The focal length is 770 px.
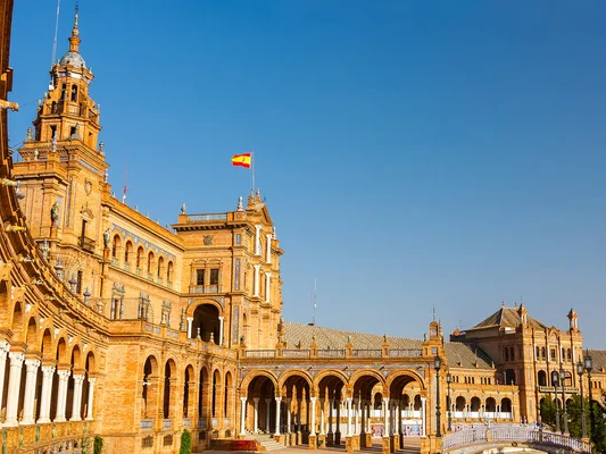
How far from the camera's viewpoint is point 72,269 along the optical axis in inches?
1699

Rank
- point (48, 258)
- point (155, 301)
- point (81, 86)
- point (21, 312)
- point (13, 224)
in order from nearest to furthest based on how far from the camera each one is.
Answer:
point (13, 224) → point (21, 312) → point (48, 258) → point (81, 86) → point (155, 301)

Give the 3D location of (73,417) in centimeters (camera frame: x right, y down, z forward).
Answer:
(-1051, 872, 3550)

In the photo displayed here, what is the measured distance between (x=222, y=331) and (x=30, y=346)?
114ft

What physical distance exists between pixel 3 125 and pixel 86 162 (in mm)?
29030

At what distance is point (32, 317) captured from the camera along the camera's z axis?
25828 mm

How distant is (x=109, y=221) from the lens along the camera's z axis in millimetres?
49310

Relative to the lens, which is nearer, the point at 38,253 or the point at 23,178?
the point at 38,253

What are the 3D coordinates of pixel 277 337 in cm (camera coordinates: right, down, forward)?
(-233, 1036, 7211)

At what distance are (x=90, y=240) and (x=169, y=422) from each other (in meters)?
12.0

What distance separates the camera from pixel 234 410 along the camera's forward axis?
59.2m

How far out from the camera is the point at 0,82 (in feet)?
51.1

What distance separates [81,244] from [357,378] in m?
25.1

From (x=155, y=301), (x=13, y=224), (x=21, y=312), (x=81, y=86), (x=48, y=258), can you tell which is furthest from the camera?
(x=155, y=301)

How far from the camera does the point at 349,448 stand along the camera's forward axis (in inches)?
2245

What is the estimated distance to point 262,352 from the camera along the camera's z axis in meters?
61.6

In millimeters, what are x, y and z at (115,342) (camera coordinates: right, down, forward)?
(-10288, 6331, 42493)

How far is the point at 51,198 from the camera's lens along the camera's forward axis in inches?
1667

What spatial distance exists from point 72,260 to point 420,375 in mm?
27350

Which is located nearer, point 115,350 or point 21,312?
point 21,312

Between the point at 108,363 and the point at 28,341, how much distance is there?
1523 centimetres

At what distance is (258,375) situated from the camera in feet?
199
